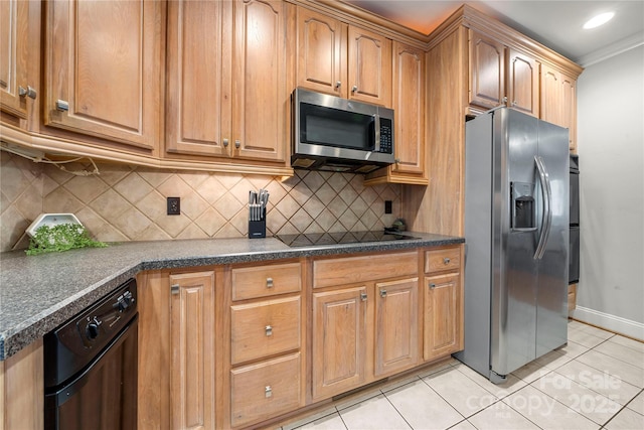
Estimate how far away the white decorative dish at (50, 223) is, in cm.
123.2
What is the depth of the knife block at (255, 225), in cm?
169.1
